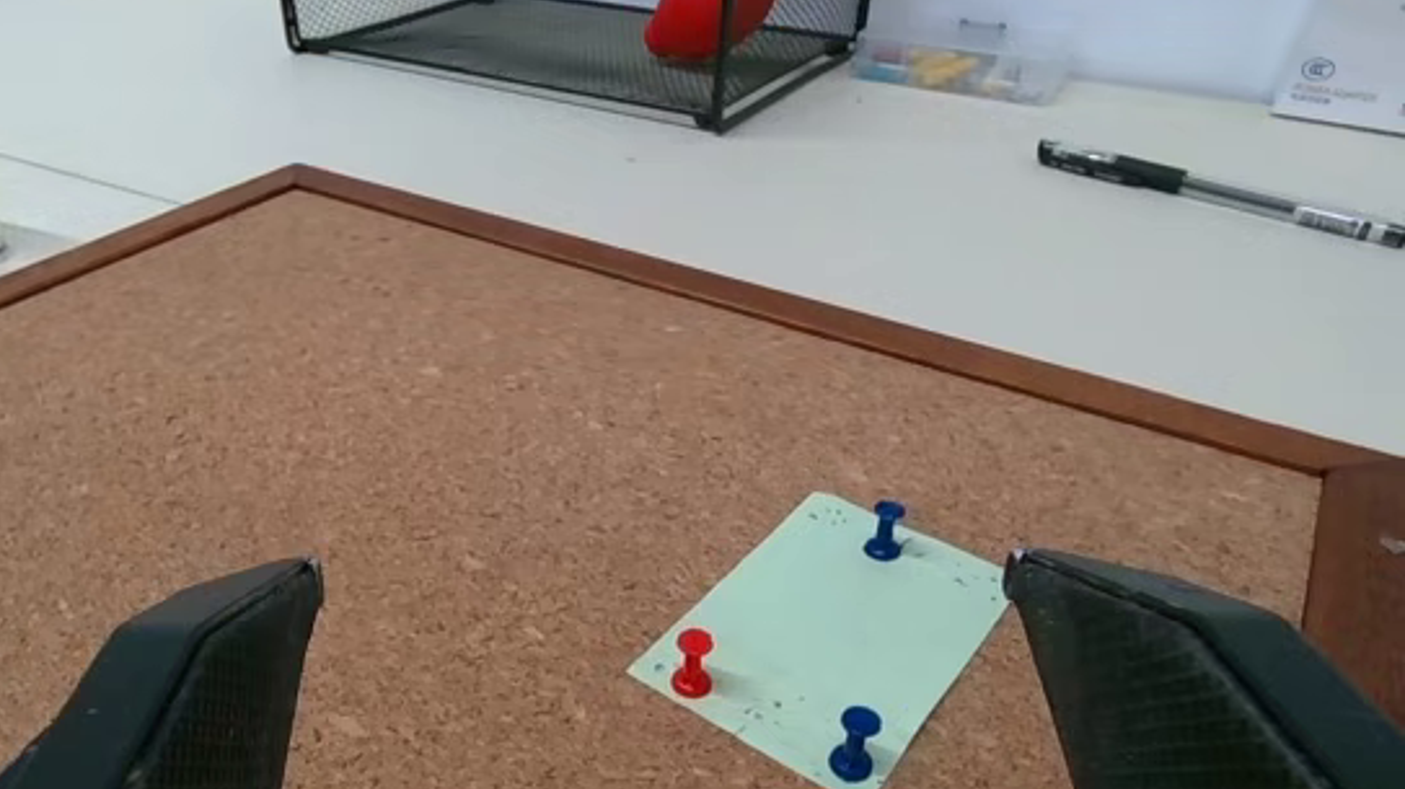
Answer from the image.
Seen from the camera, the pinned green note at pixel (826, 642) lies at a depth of 20.1 centimetres.
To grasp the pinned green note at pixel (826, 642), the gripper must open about 4.9 centimetres.
